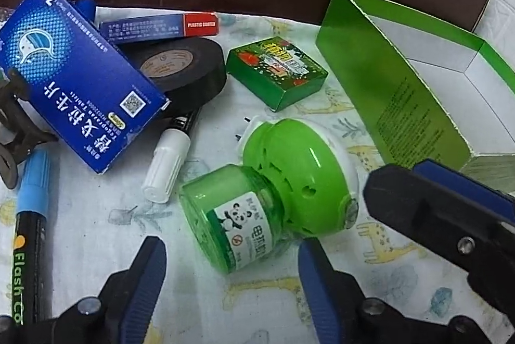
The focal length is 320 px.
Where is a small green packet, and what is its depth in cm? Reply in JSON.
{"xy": [281, 75], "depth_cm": 22.0}
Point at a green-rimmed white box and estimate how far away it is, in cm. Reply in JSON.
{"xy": [431, 91], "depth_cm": 16.5}
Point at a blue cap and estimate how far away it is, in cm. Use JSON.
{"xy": [32, 197], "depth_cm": 13.1}
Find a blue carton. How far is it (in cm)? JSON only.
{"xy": [87, 89], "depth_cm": 14.4}
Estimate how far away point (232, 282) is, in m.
0.142
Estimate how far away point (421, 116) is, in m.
0.176
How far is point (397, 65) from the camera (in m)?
0.192
